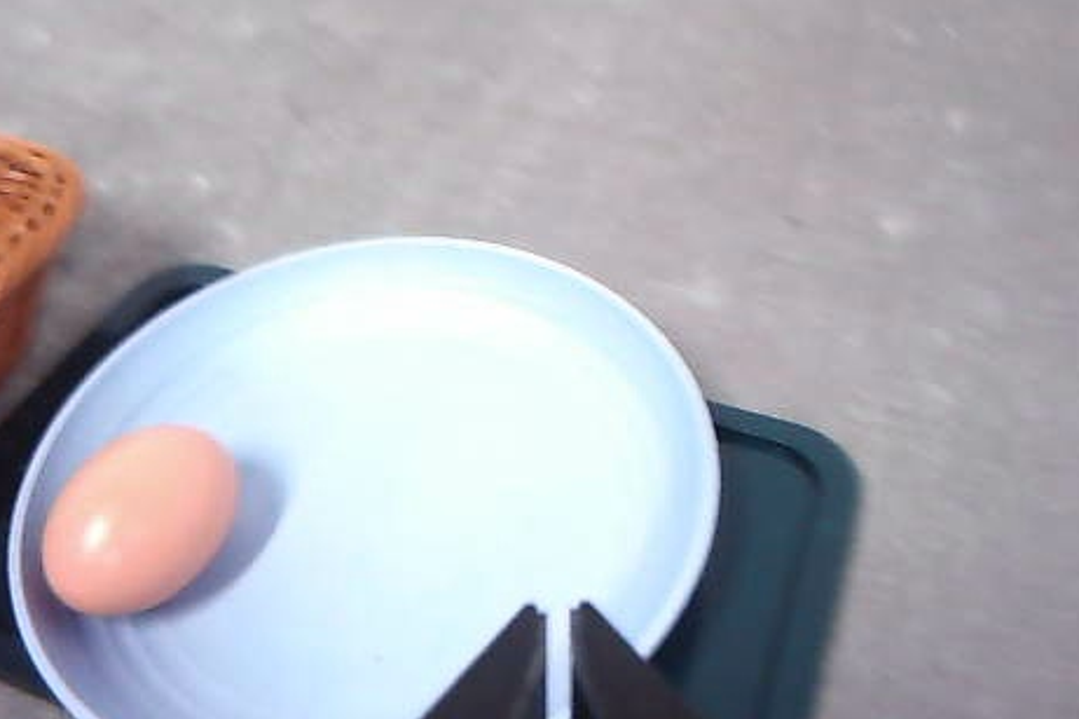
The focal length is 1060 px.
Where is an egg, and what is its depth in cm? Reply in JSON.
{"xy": [139, 516], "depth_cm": 28.0}
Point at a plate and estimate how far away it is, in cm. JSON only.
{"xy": [368, 502], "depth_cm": 32.5}
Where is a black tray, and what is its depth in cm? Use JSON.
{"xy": [780, 525], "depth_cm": 32.4}
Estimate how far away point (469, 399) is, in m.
0.35
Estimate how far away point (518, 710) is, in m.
0.10
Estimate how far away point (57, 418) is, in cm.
32.2
